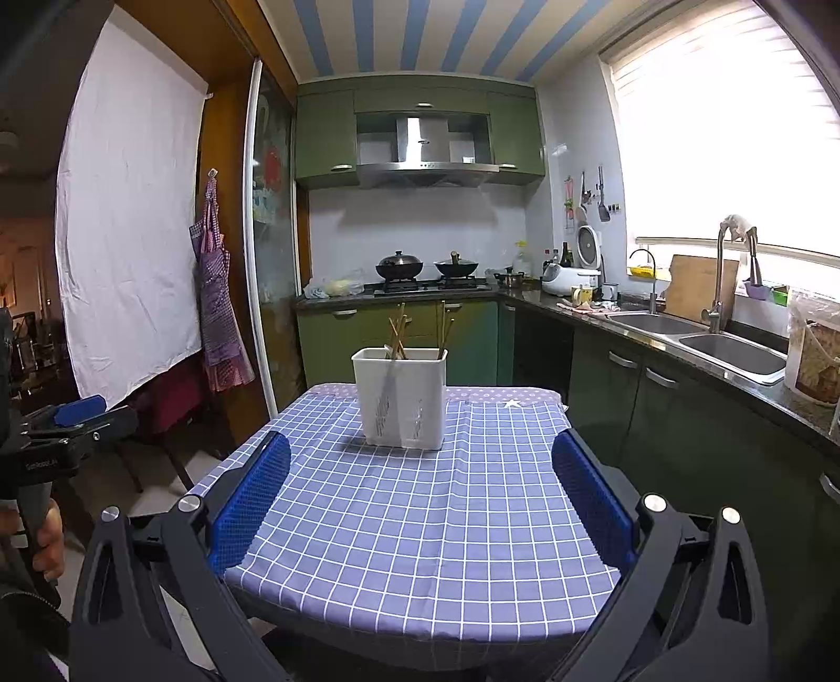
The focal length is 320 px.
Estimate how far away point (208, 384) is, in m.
1.470
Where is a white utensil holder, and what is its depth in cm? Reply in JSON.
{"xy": [400, 394], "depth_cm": 49.5}
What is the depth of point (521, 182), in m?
2.265
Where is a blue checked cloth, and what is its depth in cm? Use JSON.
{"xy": [456, 557], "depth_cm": 29.9}
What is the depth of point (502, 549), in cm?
30.3
